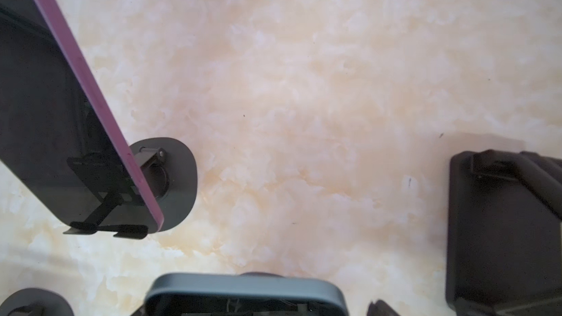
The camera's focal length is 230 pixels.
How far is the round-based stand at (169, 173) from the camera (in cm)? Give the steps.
True size ≈ 7.7 cm
Opposite edges: (157, 138), (185, 218)
Apparent size = √((185 - 157)² + (218 - 138)²) = 85 px
Depth = focal length × true size / apparent size = 230 × 7.7 / 85 = 20.8 cm
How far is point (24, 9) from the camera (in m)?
0.071
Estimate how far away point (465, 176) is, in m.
0.178
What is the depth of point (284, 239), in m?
0.189
